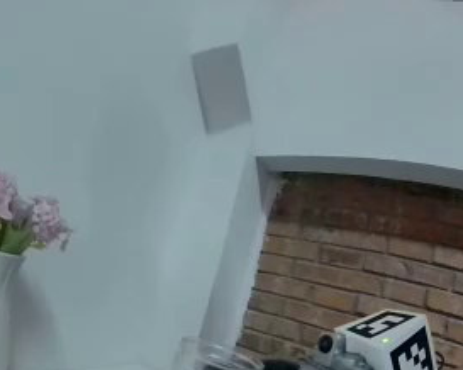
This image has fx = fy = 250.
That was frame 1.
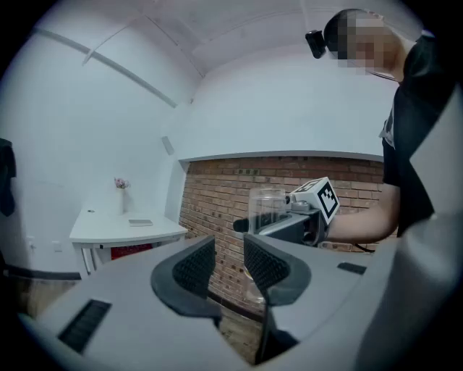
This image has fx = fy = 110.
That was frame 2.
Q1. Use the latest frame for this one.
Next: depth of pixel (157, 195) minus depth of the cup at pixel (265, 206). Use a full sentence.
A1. Along the depth axis, pixel (157, 195) lies beyond the cup at pixel (265, 206) by 0.971 m.

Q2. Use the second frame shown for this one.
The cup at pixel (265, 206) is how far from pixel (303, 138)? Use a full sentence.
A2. In the real scene, pixel (303, 138) and the cup at pixel (265, 206) are separated by 0.690 m, point to point.

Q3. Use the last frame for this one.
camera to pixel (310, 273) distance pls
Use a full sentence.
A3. From where the picture was taken, pixel (310, 273) is about 0.043 m away.

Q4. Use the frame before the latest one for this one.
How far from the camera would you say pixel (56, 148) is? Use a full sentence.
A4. The depth of pixel (56, 148) is 0.411 m.

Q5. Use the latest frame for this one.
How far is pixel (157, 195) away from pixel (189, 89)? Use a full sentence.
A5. distance from pixel (157, 195) to pixel (189, 89) is roughly 1.540 m

